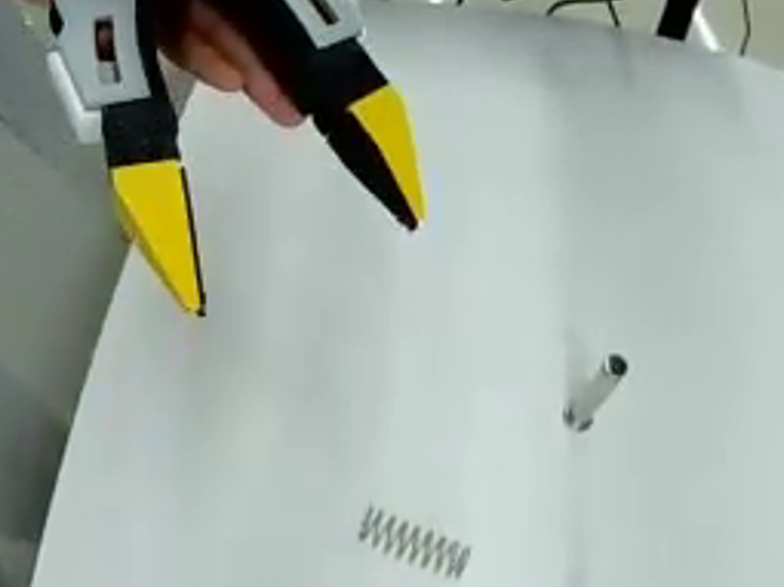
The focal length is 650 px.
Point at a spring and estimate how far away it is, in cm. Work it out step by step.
Position in the image: (398, 539)
Edges: (360, 523), (466, 564)
Size in the image = sqrt((466 - 360)**2 + (564 - 523)**2) = 114 px
Real size ~ 5.4 cm
Distance from the camera = focal length * real size / size in the image = 650 * 5.4 / 114 = 30.8 cm
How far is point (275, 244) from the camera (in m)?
0.379
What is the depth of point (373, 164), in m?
0.213
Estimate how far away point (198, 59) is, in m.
0.234
